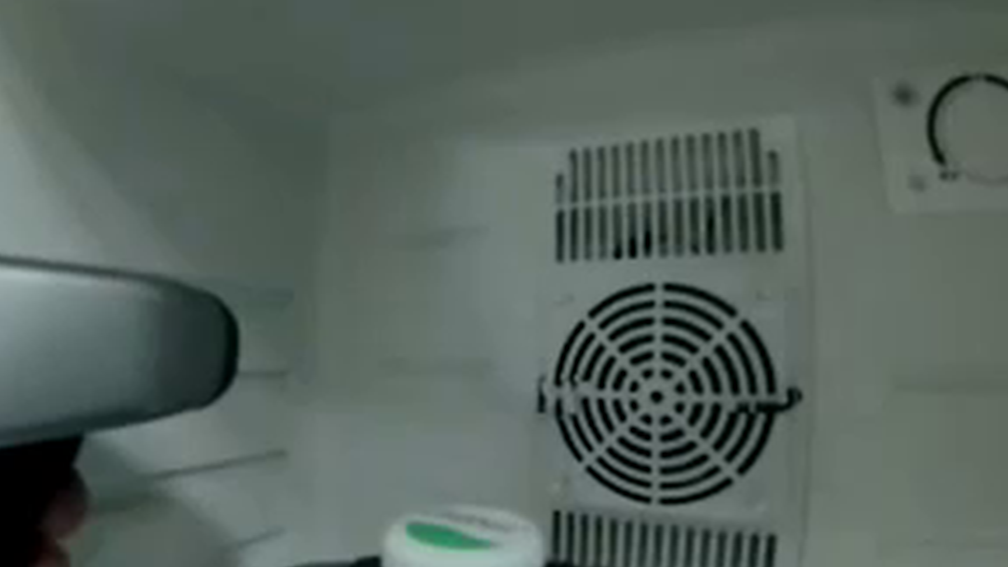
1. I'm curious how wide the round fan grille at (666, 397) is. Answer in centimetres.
About 8.1 centimetres.
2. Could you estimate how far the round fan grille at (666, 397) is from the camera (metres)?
About 0.177 metres.
